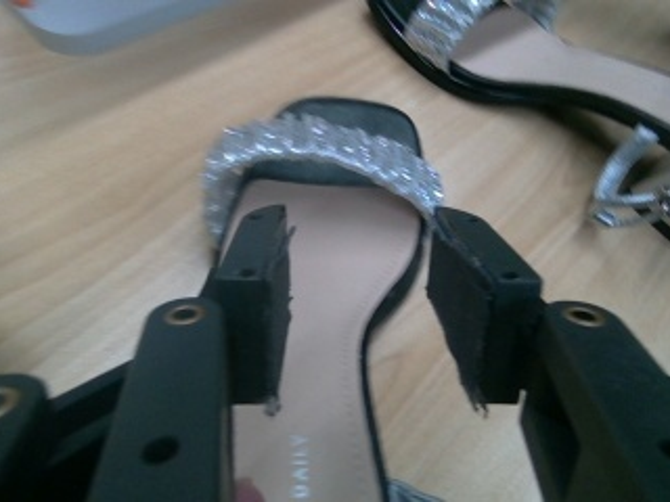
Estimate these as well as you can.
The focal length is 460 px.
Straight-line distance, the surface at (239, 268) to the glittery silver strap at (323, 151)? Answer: Around 3.6in, point to point.
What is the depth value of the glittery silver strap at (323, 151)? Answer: 6.5in, roughly.
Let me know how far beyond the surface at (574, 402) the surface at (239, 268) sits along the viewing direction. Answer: That's about 0.9in.
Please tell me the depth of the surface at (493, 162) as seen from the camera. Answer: Its depth is about 9.7in.
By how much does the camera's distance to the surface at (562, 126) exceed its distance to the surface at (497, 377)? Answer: Close to 7.3in.
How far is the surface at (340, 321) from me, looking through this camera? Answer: It's roughly 6.3in from the lens.
